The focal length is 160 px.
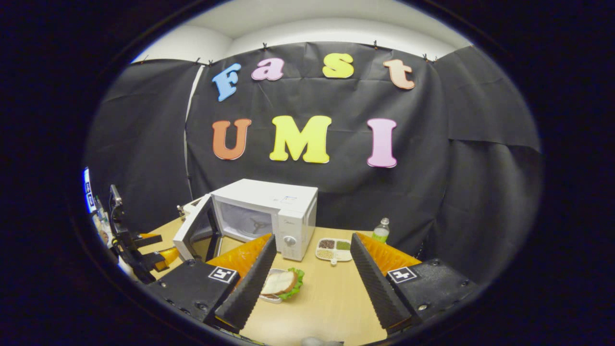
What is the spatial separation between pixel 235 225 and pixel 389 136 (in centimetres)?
99.4

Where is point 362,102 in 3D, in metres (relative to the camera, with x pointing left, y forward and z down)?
(-0.314, 0.765, -0.495)

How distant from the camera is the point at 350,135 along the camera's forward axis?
821 millimetres

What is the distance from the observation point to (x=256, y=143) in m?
0.915

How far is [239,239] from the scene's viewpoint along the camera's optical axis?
0.606 meters

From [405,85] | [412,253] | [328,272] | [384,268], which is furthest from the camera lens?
[412,253]

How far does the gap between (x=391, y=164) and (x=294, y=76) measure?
870mm

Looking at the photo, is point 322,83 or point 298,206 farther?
point 322,83

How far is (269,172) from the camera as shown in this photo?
94.1 cm

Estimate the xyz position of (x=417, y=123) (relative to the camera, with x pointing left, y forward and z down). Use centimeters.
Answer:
(-63.8, 68.9, -35.7)

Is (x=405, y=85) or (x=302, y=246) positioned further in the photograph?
(x=405, y=85)

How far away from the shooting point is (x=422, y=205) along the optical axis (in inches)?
29.57

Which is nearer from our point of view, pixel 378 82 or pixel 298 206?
pixel 298 206

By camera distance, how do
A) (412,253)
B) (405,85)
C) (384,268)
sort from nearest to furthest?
1. (384,268)
2. (405,85)
3. (412,253)

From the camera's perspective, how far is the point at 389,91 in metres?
0.697

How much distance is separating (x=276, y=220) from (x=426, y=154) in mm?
890

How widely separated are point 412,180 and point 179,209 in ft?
4.704

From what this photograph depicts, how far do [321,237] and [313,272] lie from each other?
0.252 metres

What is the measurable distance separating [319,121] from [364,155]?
0.347 meters

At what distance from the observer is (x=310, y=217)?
1.940 feet

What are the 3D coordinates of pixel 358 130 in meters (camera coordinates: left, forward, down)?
(-0.280, 0.808, -0.301)

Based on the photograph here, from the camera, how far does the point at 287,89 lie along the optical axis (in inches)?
32.32

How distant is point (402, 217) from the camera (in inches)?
31.66
